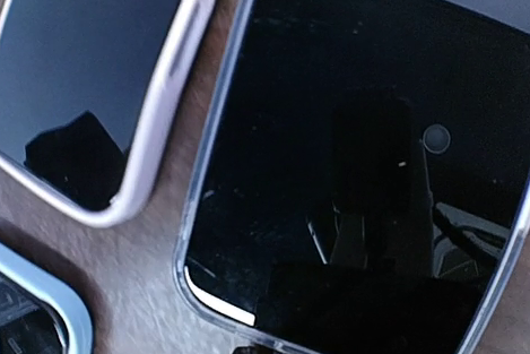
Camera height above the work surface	4 inches
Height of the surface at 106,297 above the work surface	0 inches
